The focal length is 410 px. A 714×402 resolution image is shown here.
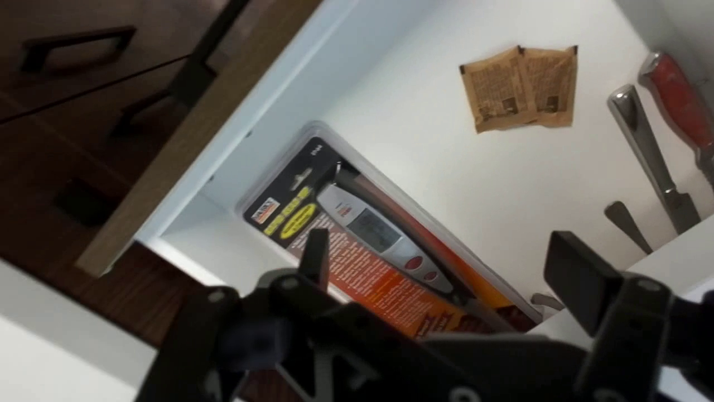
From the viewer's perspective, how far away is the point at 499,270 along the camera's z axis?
416 millimetres

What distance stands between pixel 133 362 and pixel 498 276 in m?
0.34

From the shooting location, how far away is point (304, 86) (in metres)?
0.33

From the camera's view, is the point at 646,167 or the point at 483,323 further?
the point at 483,323

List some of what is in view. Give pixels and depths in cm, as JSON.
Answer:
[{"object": "slim silver metal utensil", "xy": [647, 145], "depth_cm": 35.1}, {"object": "red-handled utensil", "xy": [677, 104], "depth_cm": 32.7}]

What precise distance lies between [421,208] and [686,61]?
235mm

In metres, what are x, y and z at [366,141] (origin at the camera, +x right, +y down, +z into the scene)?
(0.006, -0.053, 0.353)

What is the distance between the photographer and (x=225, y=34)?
0.991 ft

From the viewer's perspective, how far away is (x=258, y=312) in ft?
0.37

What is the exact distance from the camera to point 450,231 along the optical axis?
394mm

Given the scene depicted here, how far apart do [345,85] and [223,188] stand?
0.14 meters

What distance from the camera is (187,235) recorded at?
32.5 centimetres

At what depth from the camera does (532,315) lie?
0.43m

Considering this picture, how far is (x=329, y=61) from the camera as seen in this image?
1.057 feet

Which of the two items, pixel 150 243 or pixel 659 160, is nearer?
pixel 150 243

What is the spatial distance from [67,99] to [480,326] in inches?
20.14

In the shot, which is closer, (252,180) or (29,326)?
(29,326)

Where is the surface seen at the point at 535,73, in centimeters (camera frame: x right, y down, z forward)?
(14.1, -10.3, 32.7)
